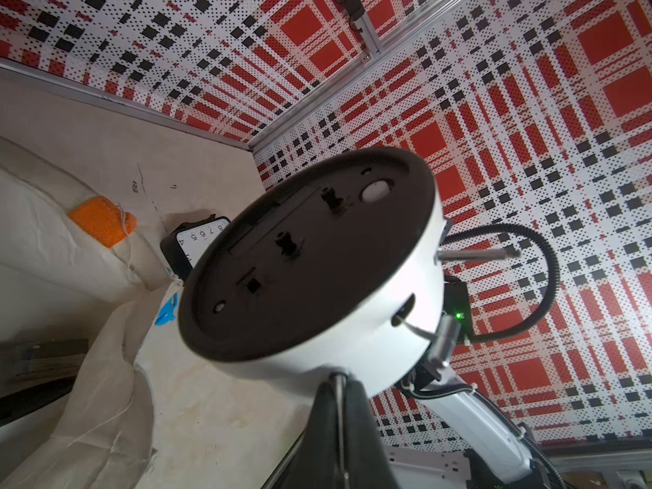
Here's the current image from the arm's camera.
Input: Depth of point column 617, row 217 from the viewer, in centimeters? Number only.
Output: 53.4
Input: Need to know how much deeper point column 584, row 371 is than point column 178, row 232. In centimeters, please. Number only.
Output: 8.0
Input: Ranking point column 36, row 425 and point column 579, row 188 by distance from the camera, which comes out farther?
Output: point column 579, row 188
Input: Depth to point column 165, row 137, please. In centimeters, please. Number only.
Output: 61.0
